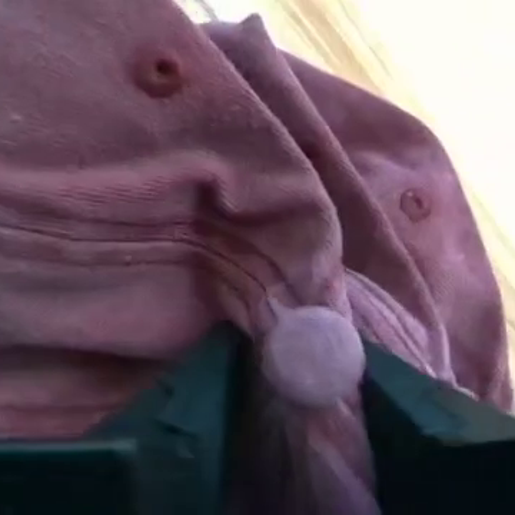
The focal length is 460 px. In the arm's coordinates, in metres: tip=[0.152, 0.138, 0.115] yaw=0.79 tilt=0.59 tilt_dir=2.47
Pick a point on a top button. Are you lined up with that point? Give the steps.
Top button: at (311, 355)
Going straight down, the gripper lands at: (285, 337)
Gap right in the picture ~ 0.004 m
Gap up in the picture ~ -0.005 m
Picture right, in the arm's axes = (cos(yaw), sin(yaw)) = (cos(0.79), sin(0.79)) = (0.704, 0.710)
Picture up, in the arm's axes = (-sin(yaw), cos(yaw)) = (-0.710, 0.704)
Move = gap right * picture right + gap up * picture up = 0.004 * (0.704, 0.710) + (-0.005) * (-0.710, 0.704) = (0.006, -0.001) m
New position = tip + move = (0.152, 0.138) + (0.006, -0.001) = (0.158, 0.137) m
Distance to move = sqrt(0.006**2 + (-0.001)**2) = 0.006 m
Lined up (within 0.02 m)? 0.006 < 0.02, so yes
